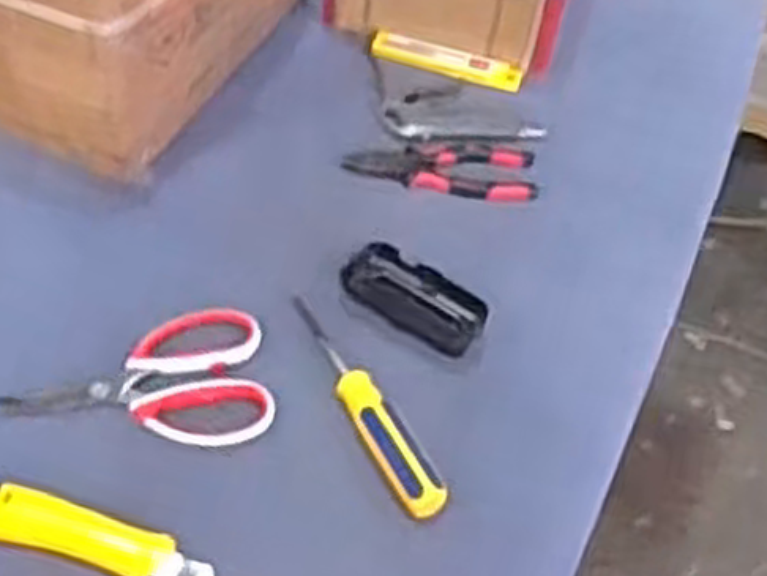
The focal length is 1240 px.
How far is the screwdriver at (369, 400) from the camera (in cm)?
86.0
